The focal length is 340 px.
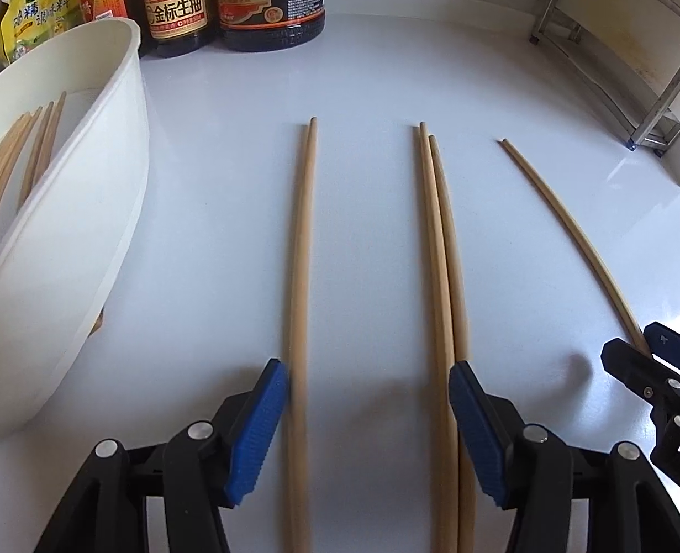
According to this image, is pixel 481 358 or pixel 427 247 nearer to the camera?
pixel 481 358

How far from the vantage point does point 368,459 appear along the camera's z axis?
116 mm

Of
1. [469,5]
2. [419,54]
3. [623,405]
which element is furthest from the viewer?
[469,5]

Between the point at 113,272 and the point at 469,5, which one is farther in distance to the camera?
the point at 469,5

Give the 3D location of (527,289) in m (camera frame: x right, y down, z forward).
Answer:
(0.094, 0.007, 0.151)

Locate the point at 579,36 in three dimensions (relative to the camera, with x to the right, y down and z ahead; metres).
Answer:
(0.325, -0.342, 0.292)

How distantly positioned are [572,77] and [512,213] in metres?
0.29

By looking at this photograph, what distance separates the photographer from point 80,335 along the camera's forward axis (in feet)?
0.36

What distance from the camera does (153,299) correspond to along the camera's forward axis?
0.14 metres

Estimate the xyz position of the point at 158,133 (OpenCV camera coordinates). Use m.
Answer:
(-0.123, -0.095, 0.190)

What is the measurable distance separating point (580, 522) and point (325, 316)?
161 millimetres

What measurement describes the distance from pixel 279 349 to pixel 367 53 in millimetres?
250

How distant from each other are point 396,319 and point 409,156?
0.330ft

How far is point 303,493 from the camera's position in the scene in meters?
0.11

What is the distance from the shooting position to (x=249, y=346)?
13.4 cm

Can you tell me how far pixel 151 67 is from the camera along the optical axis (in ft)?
0.78

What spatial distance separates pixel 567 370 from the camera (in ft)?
0.44

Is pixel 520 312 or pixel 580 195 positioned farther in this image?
pixel 580 195

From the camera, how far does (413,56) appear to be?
0.818ft

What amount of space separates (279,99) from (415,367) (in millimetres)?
188

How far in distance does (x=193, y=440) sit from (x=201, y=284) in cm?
8.5

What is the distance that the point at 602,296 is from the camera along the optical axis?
15.3cm

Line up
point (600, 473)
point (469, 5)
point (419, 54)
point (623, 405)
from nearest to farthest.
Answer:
point (600, 473) < point (623, 405) < point (419, 54) < point (469, 5)
